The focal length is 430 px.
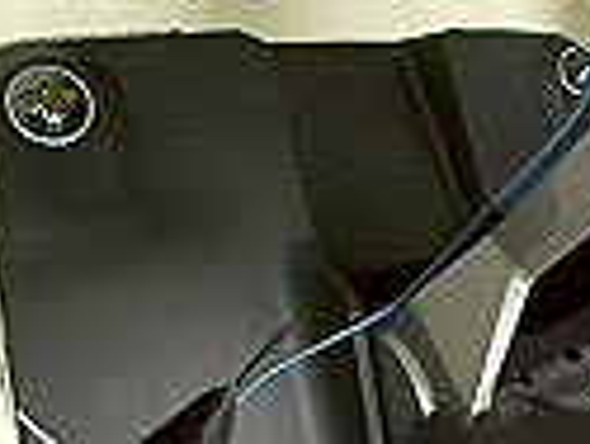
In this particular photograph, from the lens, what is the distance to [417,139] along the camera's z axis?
0.46 metres

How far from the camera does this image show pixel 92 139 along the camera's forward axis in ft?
1.01

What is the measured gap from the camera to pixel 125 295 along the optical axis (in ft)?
0.99

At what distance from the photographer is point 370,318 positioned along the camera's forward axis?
11.77 inches

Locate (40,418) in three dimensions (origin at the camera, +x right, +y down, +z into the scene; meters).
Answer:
(-0.164, 0.127, 0.277)

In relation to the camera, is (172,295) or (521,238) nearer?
(521,238)

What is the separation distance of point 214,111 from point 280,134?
2.22 inches

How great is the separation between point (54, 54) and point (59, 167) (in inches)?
3.23

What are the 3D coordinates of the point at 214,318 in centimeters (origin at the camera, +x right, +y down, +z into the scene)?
(-5.9, 7.1, 31.4)

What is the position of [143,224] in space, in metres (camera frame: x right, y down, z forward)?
(-0.110, 0.002, 0.314)

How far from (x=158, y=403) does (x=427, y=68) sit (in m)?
0.41

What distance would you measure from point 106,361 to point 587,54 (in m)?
0.59

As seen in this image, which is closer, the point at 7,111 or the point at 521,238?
the point at 521,238

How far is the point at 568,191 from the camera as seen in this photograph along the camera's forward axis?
19.8cm

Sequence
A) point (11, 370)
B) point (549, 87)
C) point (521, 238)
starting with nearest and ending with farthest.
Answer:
point (521, 238) < point (11, 370) < point (549, 87)

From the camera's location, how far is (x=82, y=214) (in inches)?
11.91

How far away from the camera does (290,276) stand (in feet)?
1.09

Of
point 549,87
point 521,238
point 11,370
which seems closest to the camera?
point 521,238

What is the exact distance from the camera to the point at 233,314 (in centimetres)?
31.7

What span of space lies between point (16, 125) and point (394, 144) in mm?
331

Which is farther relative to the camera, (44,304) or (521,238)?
(44,304)

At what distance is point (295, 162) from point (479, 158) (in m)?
0.21

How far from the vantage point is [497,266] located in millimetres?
238
